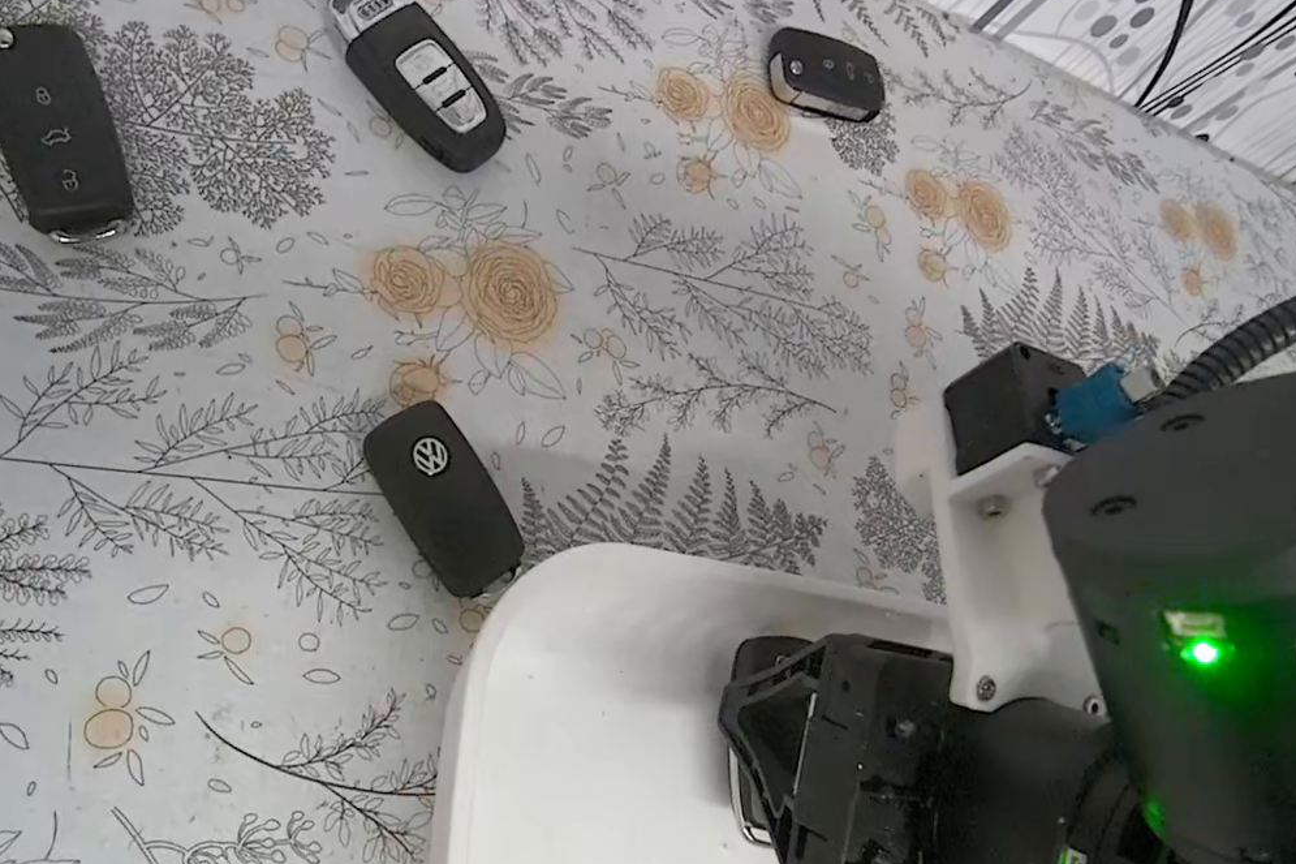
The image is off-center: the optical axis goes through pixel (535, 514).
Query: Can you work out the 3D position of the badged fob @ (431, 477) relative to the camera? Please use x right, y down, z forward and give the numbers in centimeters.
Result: -4.2, -1.7, 30.2
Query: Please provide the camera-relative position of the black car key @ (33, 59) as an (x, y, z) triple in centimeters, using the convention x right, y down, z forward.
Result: -16.7, -14.1, 28.1
